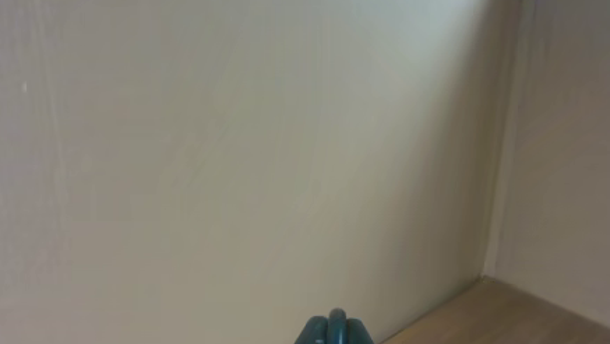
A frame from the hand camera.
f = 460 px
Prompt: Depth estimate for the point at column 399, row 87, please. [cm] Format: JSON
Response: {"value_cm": 70.5}

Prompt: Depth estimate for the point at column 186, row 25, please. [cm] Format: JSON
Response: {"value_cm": 47.2}

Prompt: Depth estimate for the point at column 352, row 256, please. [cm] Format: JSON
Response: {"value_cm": 73.2}

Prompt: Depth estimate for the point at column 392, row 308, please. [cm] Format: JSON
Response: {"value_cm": 84.3}

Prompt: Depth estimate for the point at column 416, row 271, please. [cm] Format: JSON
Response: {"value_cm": 86.6}

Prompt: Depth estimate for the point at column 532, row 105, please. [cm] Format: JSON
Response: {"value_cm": 89.9}

